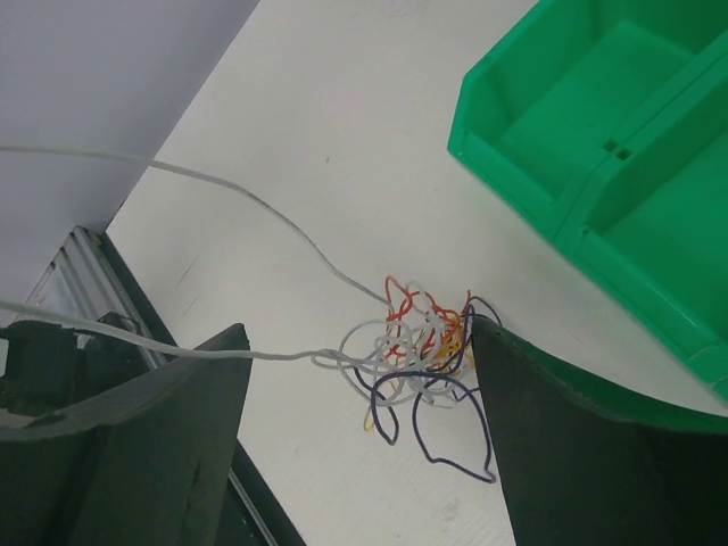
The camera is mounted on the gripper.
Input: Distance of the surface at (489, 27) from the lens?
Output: Depth: 41.2 cm.
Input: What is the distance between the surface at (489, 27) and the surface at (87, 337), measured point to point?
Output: Estimated: 56.2 cm.
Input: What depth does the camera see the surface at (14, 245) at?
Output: Around 65.7 cm.
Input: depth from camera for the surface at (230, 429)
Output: Around 12.6 cm.
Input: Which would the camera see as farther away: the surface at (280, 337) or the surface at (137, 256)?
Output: Farther: the surface at (137, 256)
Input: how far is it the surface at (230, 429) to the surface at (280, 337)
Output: Somewhere around 31.6 cm.
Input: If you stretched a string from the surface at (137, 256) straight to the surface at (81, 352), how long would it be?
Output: Straight line: 16.3 cm.
